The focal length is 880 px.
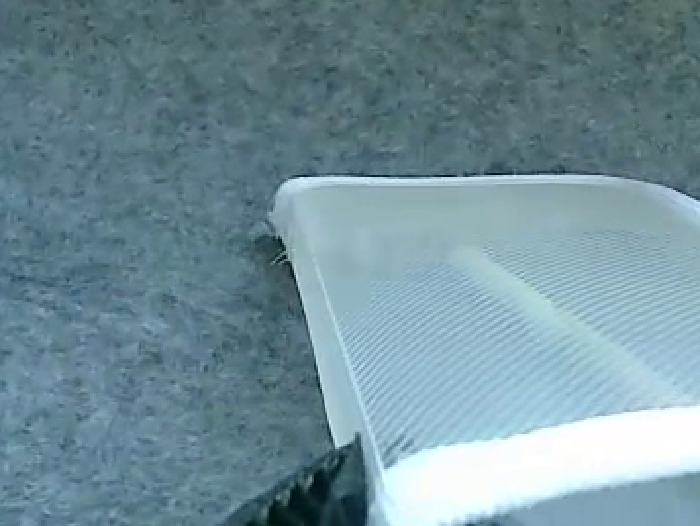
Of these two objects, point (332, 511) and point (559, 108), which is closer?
point (332, 511)

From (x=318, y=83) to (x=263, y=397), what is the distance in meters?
0.12

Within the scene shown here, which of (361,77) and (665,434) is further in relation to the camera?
(361,77)

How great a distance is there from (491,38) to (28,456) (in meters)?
0.22

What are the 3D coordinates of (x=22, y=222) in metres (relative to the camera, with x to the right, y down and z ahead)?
(-0.110, -0.013, 0.308)

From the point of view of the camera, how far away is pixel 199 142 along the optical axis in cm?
32.0

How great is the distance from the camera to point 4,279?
0.986 ft

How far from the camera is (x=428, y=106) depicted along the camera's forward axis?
328 millimetres

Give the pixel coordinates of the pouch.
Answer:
(595, 322)

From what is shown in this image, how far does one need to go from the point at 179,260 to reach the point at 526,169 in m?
0.13

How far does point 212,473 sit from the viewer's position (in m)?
0.28

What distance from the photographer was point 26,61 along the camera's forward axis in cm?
32.9

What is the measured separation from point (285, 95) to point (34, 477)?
0.16 m

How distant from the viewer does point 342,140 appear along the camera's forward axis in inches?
12.65

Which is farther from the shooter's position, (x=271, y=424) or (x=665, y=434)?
(x=271, y=424)

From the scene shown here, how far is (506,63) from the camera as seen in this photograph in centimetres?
33.6

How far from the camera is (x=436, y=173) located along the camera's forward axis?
31.9cm

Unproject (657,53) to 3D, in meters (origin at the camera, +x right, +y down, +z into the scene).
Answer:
(0.117, -0.079, 0.340)
